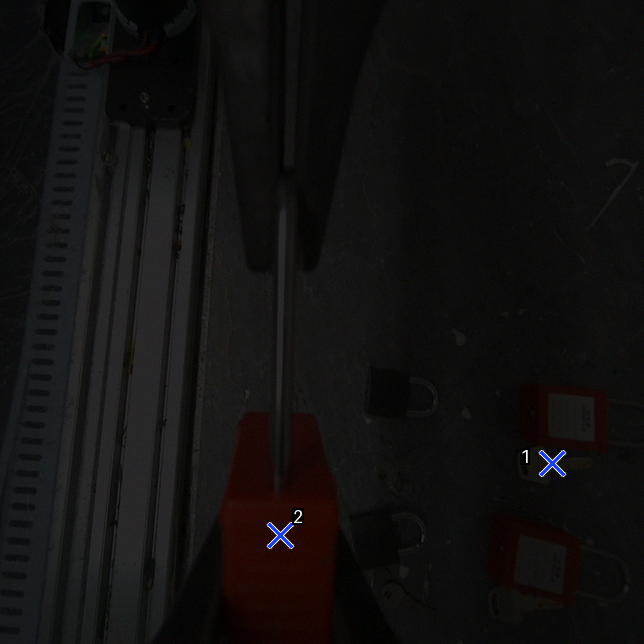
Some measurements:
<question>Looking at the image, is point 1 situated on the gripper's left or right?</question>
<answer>Right</answer>
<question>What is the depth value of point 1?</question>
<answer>0.26 metres</answer>
